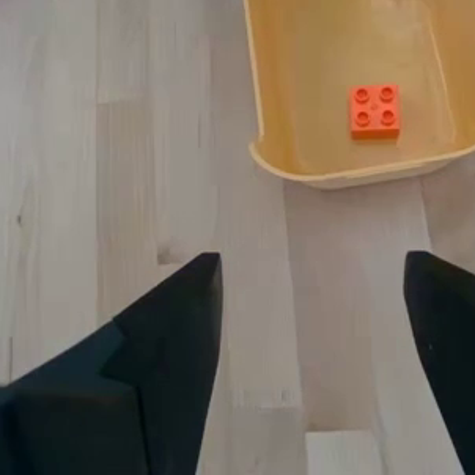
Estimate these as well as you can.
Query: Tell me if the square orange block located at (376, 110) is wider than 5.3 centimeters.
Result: No.
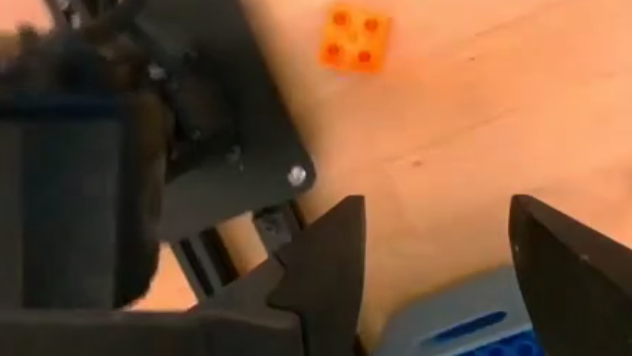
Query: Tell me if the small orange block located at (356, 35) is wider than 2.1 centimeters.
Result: Yes.
